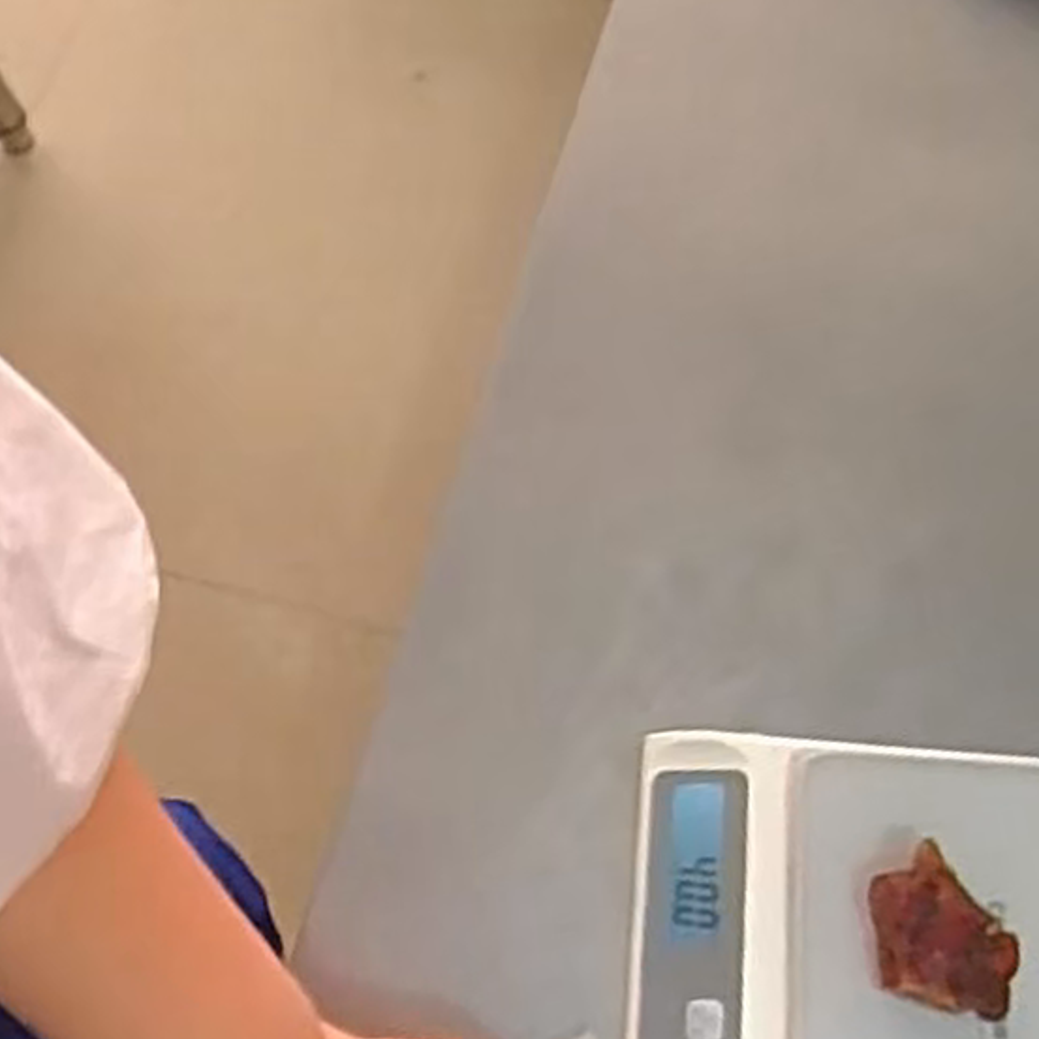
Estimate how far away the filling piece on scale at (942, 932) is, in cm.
43.6
